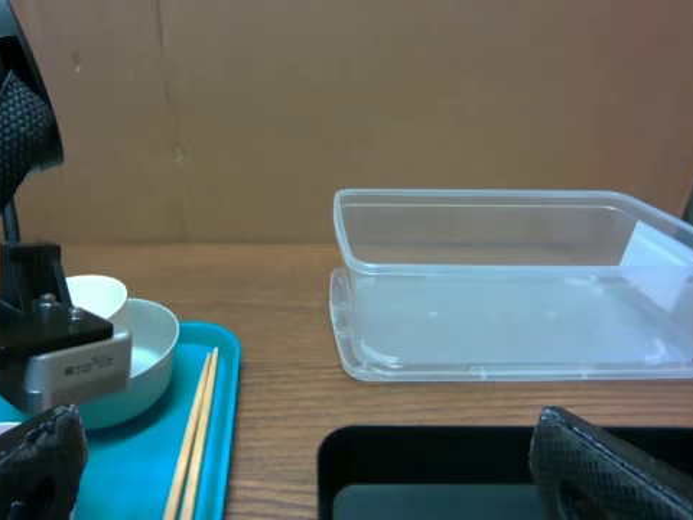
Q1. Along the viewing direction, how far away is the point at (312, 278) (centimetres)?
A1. 55.0 centimetres

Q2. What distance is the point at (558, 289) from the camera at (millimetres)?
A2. 369 millimetres

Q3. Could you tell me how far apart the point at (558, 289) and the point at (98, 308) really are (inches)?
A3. 13.2 inches

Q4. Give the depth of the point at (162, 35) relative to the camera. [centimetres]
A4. 51.0 centimetres

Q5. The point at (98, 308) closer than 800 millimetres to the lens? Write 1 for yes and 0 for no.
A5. 1

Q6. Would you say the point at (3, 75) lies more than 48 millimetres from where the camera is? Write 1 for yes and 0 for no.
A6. 1

